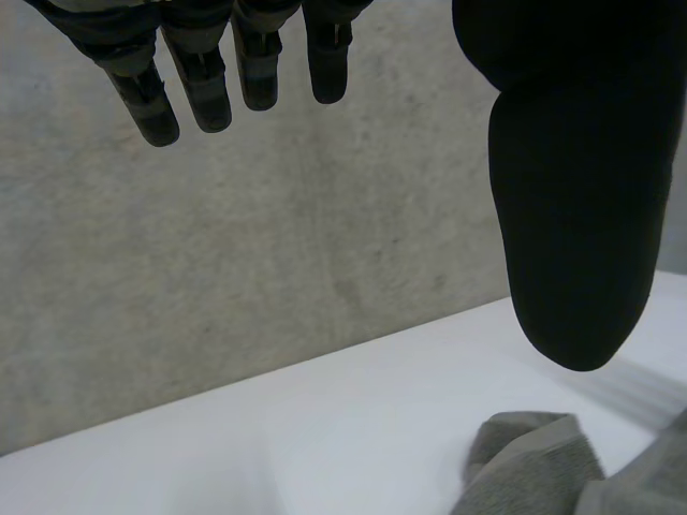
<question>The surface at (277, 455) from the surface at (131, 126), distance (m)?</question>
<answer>It's about 0.480 m.</answer>
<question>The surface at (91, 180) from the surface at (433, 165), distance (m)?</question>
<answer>It's about 0.537 m.</answer>
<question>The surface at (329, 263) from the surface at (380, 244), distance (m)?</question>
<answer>It's about 0.098 m.</answer>
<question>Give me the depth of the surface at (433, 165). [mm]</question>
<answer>745 mm, roughly.</answer>
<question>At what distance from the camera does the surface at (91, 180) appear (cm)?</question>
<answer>I'd estimate 58.0 cm.</answer>
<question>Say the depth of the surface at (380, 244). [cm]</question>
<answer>Maybe 73.8 cm.</answer>
